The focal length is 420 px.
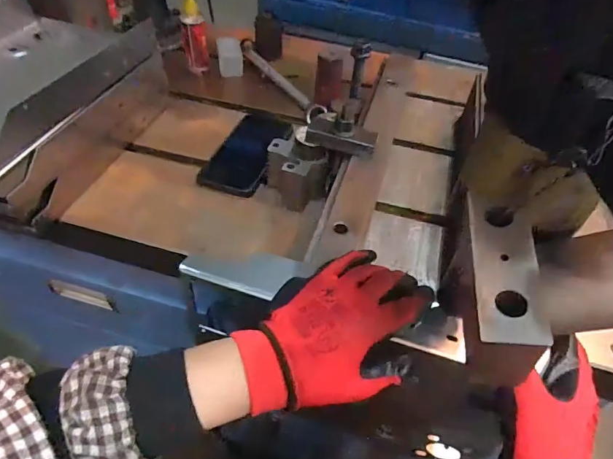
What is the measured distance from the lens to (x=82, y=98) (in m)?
0.485

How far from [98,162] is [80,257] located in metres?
0.144

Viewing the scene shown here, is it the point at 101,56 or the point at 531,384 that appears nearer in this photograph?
the point at 531,384

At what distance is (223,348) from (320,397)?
0.234 feet

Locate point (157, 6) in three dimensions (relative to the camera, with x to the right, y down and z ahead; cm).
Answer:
(-30.4, -45.3, 85.2)

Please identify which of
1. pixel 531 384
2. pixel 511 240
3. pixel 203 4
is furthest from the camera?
pixel 203 4

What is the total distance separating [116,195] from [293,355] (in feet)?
1.177

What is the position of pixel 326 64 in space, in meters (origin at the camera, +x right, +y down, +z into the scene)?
(0.030, -0.250, 0.632)

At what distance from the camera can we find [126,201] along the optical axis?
51.4 centimetres

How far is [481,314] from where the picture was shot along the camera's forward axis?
0.501 ft

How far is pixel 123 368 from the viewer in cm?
25.7

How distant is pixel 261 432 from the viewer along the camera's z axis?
0.789 metres

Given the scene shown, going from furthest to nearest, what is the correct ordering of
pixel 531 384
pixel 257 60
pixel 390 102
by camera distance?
pixel 257 60 → pixel 390 102 → pixel 531 384

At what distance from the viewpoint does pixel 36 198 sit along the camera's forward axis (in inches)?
18.15

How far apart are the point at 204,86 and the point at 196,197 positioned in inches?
11.37

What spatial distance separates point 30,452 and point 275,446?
2.189ft

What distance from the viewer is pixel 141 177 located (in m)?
0.544

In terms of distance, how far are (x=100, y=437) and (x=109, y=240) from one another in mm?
291

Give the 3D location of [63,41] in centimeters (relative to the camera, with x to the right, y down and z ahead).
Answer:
(-38.2, -29.6, 65.7)

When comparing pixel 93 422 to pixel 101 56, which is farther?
pixel 101 56

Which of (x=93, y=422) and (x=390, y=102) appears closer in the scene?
(x=93, y=422)

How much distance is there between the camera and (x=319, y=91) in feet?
2.146

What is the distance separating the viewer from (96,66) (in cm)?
49.5
